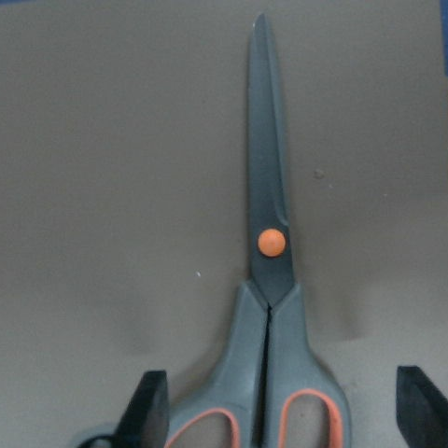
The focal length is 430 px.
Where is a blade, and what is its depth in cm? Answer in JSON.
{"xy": [271, 273], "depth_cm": 16.2}
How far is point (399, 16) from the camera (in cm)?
16.3
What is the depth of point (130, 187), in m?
0.16
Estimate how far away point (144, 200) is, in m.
0.17
